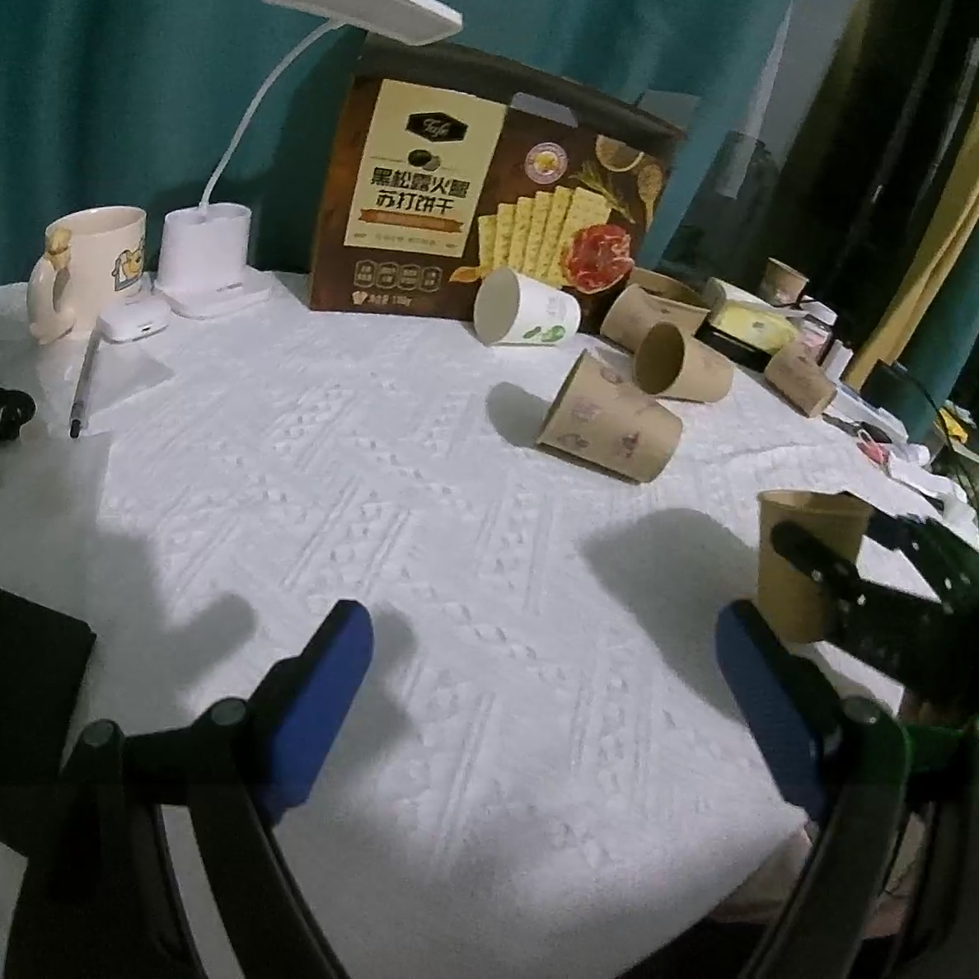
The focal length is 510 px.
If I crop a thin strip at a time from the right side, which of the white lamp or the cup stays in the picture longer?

the white lamp

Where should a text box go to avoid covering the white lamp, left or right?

right

